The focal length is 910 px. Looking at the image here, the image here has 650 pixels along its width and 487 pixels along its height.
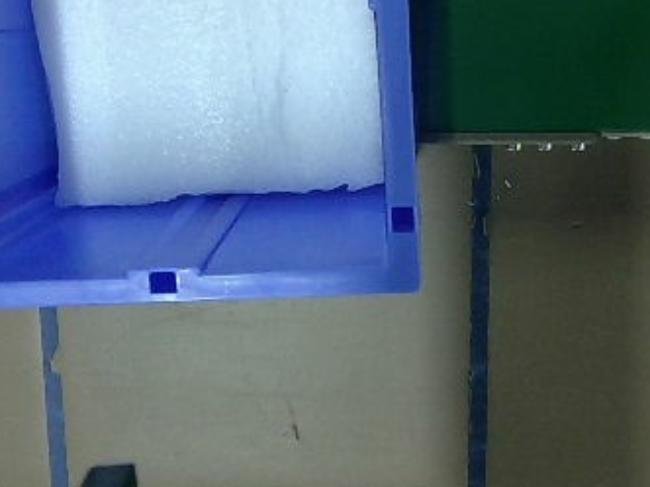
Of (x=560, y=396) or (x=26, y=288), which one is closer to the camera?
(x=26, y=288)

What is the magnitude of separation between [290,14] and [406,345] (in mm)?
193

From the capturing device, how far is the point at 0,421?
1.754 feet

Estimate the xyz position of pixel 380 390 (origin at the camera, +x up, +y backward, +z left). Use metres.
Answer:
(-0.081, -0.514, -0.031)

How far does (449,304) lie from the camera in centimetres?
49.8

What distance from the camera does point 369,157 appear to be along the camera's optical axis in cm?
44.5

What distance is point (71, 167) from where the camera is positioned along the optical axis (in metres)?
0.455

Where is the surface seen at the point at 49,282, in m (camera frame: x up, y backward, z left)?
(-0.015, -0.363, 0.109)

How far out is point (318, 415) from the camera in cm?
52.1

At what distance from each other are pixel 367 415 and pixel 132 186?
0.184m

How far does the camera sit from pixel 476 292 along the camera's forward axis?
495 mm

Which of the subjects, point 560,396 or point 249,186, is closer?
point 249,186

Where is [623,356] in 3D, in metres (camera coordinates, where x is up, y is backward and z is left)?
(-0.062, -0.501, -0.163)

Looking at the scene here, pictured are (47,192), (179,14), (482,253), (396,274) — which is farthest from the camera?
(482,253)

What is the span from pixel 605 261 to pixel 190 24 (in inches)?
9.84

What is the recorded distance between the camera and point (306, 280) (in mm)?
355

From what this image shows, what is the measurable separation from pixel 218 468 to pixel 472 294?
17.7cm

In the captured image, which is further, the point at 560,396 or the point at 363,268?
the point at 560,396

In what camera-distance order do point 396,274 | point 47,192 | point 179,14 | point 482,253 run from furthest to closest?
point 482,253
point 47,192
point 179,14
point 396,274

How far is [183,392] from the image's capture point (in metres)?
0.522

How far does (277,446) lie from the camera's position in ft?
1.731

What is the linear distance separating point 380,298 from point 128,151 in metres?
0.157

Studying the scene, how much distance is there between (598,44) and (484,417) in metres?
0.225
